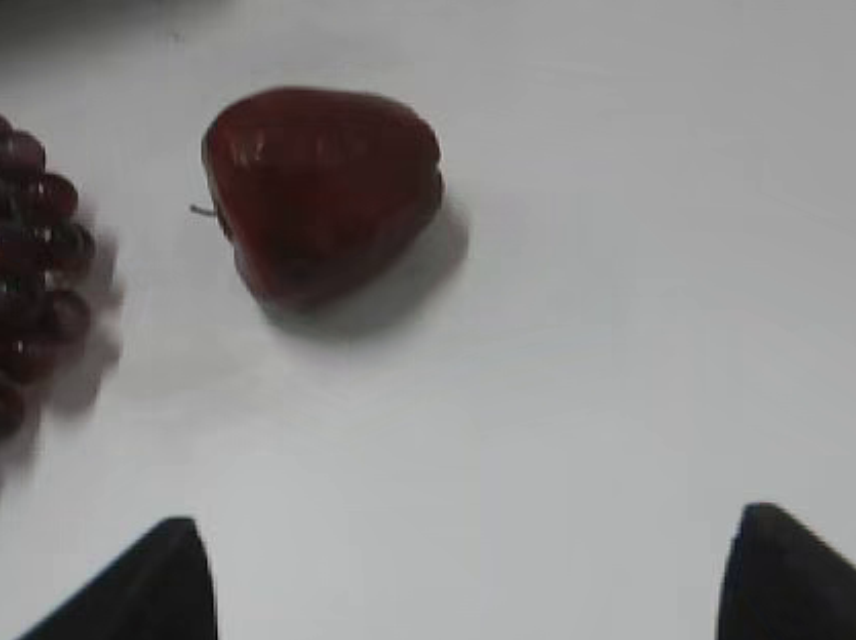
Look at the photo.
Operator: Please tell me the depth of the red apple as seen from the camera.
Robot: around 32.1 cm
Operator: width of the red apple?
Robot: around 7.8 cm
